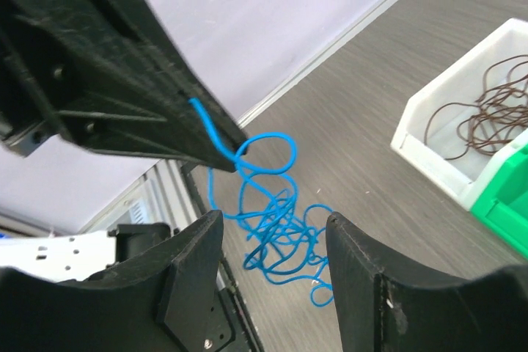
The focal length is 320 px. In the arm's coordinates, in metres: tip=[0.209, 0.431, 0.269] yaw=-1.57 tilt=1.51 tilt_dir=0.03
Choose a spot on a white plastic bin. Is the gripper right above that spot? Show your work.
White plastic bin: pixel (462, 176)
Spot straight below the gripper: (382, 322)
Error right in the image ~ 0.114 m
Error up in the image ~ 0.119 m
Image right, in the arm's axes = (cos(yaw), sin(yaw)) = (cos(-1.57), sin(-1.57)) = (0.001, -1.000)
Image up, in the arm's axes = (-sin(yaw), cos(yaw)) = (1.000, 0.001)
Move = error right * image right + error up * image up = 0.114 * (0.001, -1.000) + 0.119 * (1.000, 0.001) = (0.119, -0.114) m
New position = tip + move = (0.209, 0.431) + (0.119, -0.114) = (0.328, 0.317) m
Distance to move = sqrt(0.119**2 + (-0.114)**2) = 0.165 m
Lined up (within 0.02 m)? 0.165 >= 0.02, so no
